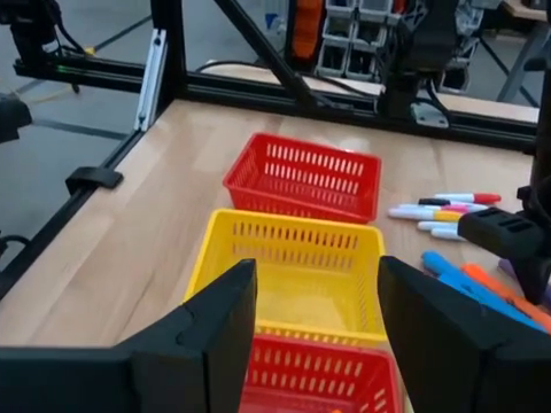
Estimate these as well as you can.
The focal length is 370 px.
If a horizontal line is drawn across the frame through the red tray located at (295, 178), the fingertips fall below it.
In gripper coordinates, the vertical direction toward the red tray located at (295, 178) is down.
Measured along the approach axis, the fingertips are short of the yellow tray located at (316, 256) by 0.219 metres.
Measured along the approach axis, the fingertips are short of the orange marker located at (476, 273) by 0.224 metres.
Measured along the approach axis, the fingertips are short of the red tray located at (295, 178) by 0.344 metres.
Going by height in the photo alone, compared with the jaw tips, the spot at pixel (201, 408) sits lower.
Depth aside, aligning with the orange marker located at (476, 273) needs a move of 0.183 metres to the right and 0.133 metres down.
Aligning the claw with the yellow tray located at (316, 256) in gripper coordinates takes 0.024 metres to the right and 0.111 metres down.
